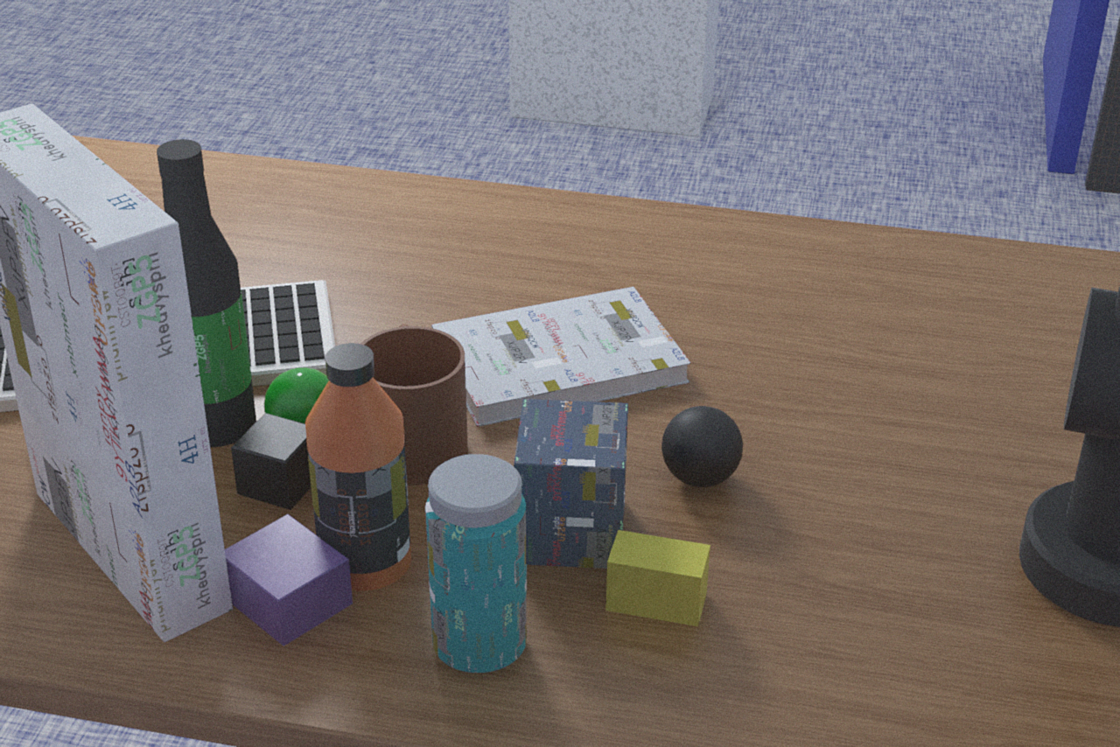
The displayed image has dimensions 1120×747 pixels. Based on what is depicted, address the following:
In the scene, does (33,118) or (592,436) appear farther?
(592,436)

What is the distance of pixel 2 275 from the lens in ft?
3.500

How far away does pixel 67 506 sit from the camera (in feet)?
3.745

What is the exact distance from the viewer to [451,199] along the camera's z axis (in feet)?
5.103

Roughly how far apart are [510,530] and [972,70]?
3199 mm

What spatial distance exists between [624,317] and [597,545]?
0.939 ft

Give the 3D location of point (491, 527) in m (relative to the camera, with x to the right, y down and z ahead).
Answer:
(-0.040, 0.091, 0.985)

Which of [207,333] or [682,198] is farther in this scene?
[682,198]

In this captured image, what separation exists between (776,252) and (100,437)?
673 mm

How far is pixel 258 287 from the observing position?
140.1 cm

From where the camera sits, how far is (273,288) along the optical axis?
1.394 m

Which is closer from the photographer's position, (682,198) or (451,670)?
(451,670)

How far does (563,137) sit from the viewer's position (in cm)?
362.5

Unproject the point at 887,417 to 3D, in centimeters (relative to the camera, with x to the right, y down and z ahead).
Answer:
(25.0, 3.4, 127.9)

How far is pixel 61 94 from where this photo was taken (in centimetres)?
378.8

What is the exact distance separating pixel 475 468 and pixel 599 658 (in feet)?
0.515

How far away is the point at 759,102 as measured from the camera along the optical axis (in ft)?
12.382
